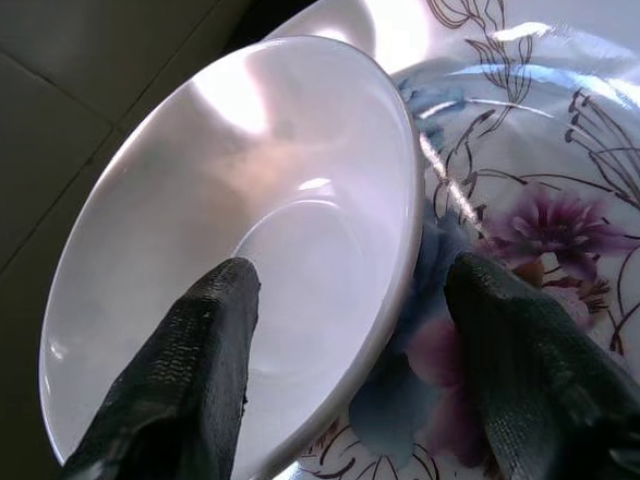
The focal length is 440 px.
The distance from the camera to pixel (87, 246) is 16.1 centimetres.
Measured in 3D, the distance from pixel (334, 88) to pixel (505, 255) is 6.7 centimetres.
Between pixel (11, 98) and pixel (334, 88), the lens is nearest to pixel (334, 88).
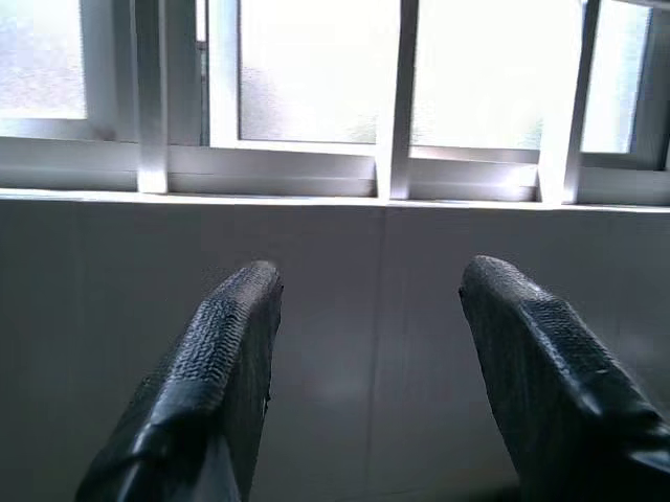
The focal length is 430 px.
The distance from the camera to pixel (430, 215) is 32.6 centimetres.
Measured in 3D, the distance from pixel (67, 254) to pixel (171, 368) is 25.4 centimetres.
Between pixel (111, 80) and pixel (171, 368), the lens is nearest to pixel (171, 368).
